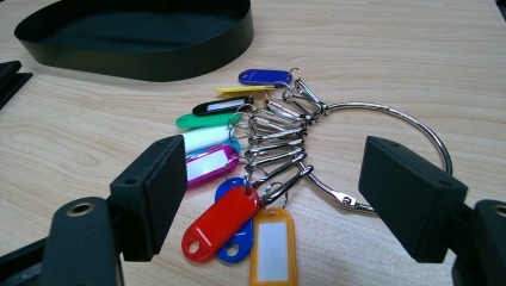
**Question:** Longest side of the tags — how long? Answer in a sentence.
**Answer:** That's around 48 mm.

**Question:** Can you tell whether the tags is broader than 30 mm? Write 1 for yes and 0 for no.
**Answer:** 0

